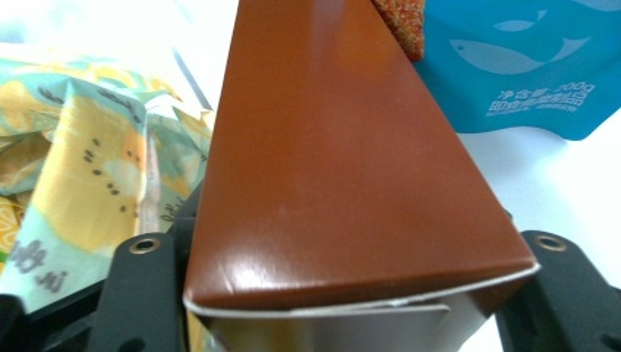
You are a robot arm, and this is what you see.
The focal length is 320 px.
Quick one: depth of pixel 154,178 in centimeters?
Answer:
8.9cm.
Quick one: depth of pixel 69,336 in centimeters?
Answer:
6.1cm.
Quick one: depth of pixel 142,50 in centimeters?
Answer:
25.1cm.
